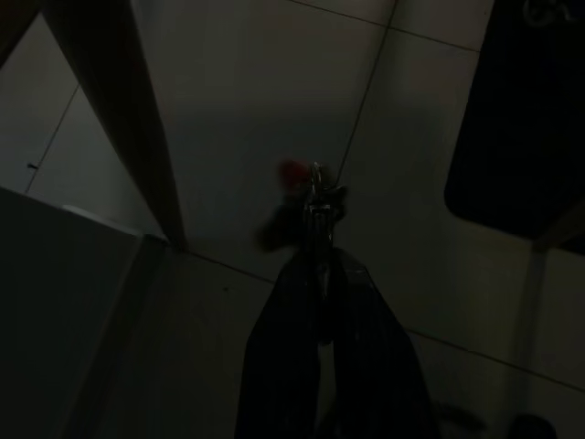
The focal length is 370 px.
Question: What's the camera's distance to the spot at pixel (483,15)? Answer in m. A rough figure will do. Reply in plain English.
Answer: The spot at pixel (483,15) appears at a camera distance of 0.78 meters.

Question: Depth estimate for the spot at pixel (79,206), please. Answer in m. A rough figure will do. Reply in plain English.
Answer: Looking through the camera, the spot at pixel (79,206) is about 0.73 meters away.

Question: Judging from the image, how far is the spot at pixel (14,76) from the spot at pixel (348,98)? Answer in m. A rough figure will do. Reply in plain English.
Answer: The distance from the spot at pixel (14,76) to the spot at pixel (348,98) is 0.74 meters.

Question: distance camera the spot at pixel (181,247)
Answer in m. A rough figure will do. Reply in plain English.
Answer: Looking through the camera, the spot at pixel (181,247) is about 0.67 meters away.

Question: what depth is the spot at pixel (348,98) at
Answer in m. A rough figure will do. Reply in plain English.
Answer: The camera is separated from the spot at pixel (348,98) by 0.76 meters.

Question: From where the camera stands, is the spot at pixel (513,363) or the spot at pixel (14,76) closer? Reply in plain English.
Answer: Between the spot at pixel (513,363) and the spot at pixel (14,76), the lens is nearest to the spot at pixel (513,363).

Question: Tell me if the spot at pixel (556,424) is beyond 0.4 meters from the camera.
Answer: Yes.

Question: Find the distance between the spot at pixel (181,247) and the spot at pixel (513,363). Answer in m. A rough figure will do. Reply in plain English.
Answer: The actual distance between the spot at pixel (181,247) and the spot at pixel (513,363) is close to 0.62 meters.

